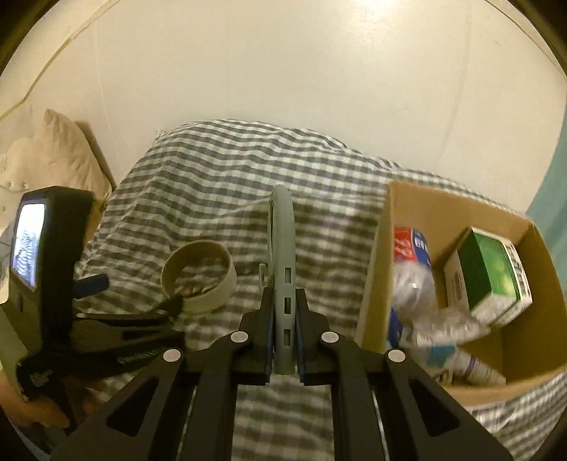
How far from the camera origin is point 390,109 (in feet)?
0.896

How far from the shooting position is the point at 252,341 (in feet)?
0.254

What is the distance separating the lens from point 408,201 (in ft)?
0.626

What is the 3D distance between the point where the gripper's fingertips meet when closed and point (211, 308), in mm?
114

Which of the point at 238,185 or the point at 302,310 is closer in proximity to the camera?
the point at 302,310

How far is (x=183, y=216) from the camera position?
0.267 meters

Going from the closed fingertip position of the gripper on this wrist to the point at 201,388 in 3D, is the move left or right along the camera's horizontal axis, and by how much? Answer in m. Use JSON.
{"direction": "left", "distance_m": 0.025}

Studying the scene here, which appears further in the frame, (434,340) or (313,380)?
(434,340)

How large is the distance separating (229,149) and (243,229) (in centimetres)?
12.1

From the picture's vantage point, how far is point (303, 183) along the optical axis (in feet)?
0.934

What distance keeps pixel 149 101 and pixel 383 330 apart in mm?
541

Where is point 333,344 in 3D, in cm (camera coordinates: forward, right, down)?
(7.3, 1.9, 4.0)

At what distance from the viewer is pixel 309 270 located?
25.1cm

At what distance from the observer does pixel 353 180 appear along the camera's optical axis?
0.282 metres

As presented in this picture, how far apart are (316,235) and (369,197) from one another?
8.9 cm

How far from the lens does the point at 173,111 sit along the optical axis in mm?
352

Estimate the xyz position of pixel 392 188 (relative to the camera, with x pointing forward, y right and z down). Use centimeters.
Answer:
(18.5, 10.3, -4.6)

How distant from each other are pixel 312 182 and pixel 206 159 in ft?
0.503

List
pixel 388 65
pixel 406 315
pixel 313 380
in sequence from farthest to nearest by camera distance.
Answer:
pixel 388 65, pixel 406 315, pixel 313 380

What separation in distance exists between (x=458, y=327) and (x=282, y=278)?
0.139 metres

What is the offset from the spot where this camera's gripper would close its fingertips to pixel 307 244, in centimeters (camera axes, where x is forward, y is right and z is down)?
(13.2, 2.7, -2.7)

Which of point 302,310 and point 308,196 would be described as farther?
point 308,196

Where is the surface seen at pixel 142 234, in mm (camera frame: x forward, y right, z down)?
(241, -184, -3)

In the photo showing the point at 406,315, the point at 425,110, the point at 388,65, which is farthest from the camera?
the point at 425,110

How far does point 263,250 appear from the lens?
0.257 metres

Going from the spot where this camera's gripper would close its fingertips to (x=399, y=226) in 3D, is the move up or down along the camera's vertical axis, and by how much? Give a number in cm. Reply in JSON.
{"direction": "up", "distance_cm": 4.8}

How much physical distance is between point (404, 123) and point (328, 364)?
0.363 metres
